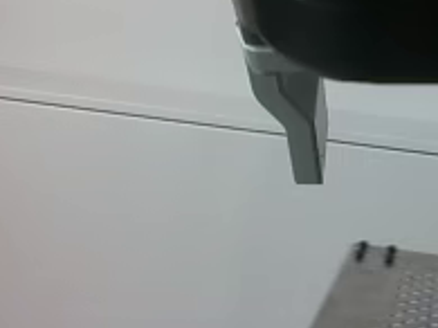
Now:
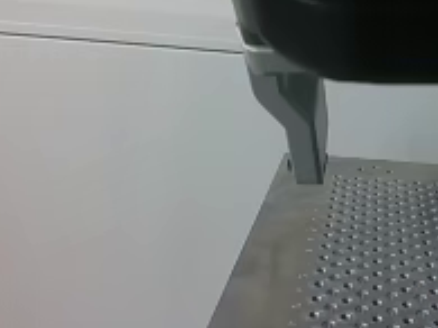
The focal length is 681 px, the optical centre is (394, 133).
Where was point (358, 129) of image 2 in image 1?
[428, 222]
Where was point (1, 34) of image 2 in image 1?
[95, 111]
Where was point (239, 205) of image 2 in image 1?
[303, 293]
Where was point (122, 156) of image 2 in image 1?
[194, 235]
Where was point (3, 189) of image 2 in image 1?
[79, 261]
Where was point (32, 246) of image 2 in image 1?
[100, 319]
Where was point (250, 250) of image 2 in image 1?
out of view
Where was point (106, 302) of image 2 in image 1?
out of view
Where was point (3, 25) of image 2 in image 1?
[98, 103]
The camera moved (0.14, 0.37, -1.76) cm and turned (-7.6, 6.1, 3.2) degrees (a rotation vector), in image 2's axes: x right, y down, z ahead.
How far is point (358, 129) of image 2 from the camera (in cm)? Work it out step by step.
Same point in image 1: (428, 222)
Lens distortion: small
Without the rotation = (428, 222) rotated by (7.6, -6.1, -3.2) degrees = (358, 131)
Parallax in y = 131 - 129 = 2 px, too small to triangulate
Depth: about 117.8 cm
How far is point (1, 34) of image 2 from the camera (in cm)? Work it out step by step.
Same point in image 1: (95, 111)
Lens distortion: small
Without the rotation = (95, 111) rotated by (7.6, -6.1, -3.2) degrees = (-4, 36)
Parallax in x = -4 - 1 = -5 px, too small to triangulate
Depth: about 115.4 cm
